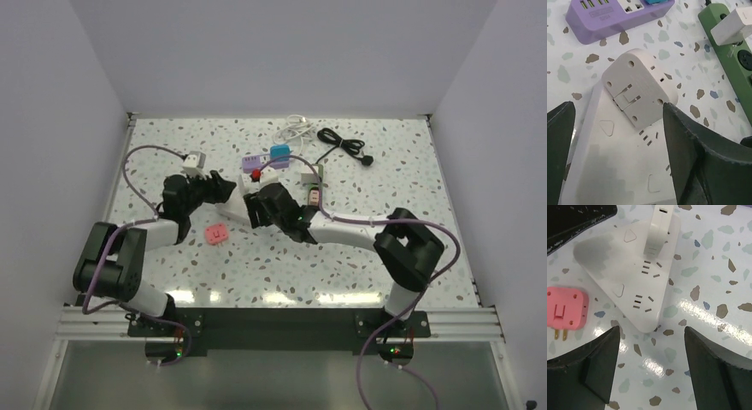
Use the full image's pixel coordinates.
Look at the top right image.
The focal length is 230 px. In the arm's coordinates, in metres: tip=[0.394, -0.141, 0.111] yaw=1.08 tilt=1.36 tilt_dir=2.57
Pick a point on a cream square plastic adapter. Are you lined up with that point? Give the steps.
Cream square plastic adapter: pixel (638, 88)
Spot straight below the gripper: (595, 127)
Error right in the picture ≈ 0.028 m
Error up in the picture ≈ 0.030 m
Picture right, in the arm's axes = (cos(yaw), sin(yaw)) = (cos(1.08), sin(1.08)) = (0.471, 0.882)
Picture up, in the arm's axes = (-sin(yaw), cos(yaw)) = (-0.882, 0.471)
Move = error right * picture right + error up * picture up = 0.028 * (0.471, 0.882) + 0.030 * (-0.882, 0.471) = (-0.013, 0.039) m
Target = tip + move = (0.394, -0.141) + (-0.013, 0.039) = (0.381, -0.102) m
Distance to move = sqrt((-0.013)^2 + 0.039^2) = 0.041 m
Lined up (within 0.02 m)? 0.041 >= 0.02, so no
